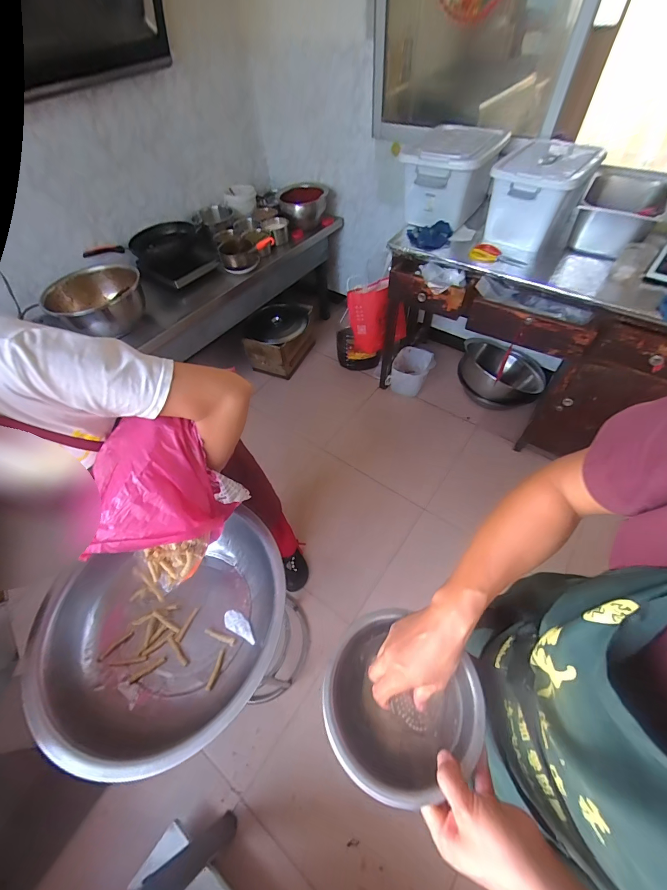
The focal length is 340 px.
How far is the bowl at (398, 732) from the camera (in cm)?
43.0
